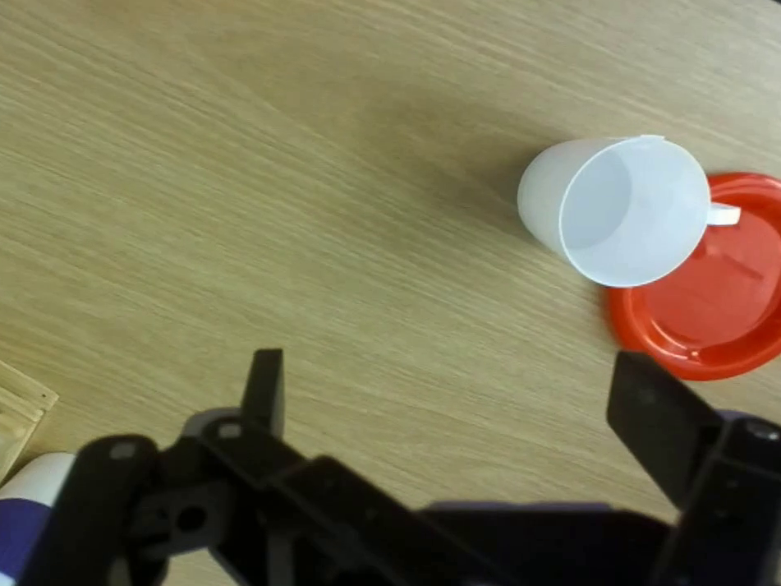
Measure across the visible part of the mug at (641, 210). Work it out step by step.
Physical size ≈ 10.0 cm
Endpoints: (521, 219), (712, 206)
Apparent size = √((712 − 521)² + (219 − 206)²) = 191 px
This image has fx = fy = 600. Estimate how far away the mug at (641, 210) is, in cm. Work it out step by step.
Depth = focal length × physical size / apparent size = 600 × 10.0 / 191 = 31.4 cm
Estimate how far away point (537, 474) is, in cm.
43.6
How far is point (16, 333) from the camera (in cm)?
40.7
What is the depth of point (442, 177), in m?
0.38
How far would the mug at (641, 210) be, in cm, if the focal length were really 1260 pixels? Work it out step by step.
Depth = focal length × physical size / apparent size = 1260 × 10.0 / 191 = 66.0 cm
